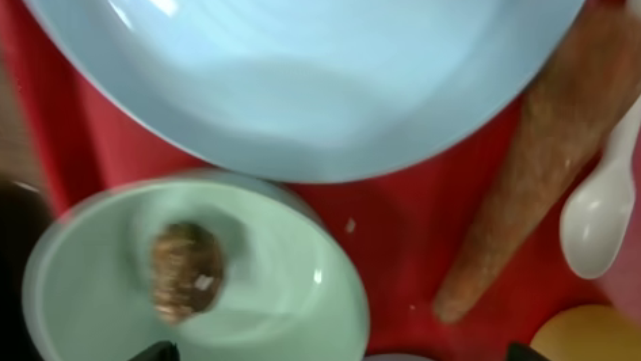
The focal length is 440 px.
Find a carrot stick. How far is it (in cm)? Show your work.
Pixel: (546, 154)
Edges: (432, 306), (637, 17)
Span in pixels = √((637 − 432)² + (306 − 17)²) = 354 px
Real span ≈ 13.7 cm
Distance from the camera = focal length × real span ÷ span in pixels = 440 × 13.7 ÷ 354 = 17.0 cm
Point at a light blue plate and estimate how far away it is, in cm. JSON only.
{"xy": [316, 57], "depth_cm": 16.3}
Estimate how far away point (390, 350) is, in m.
0.233
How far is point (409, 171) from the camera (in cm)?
18.9
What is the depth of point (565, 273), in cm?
22.1
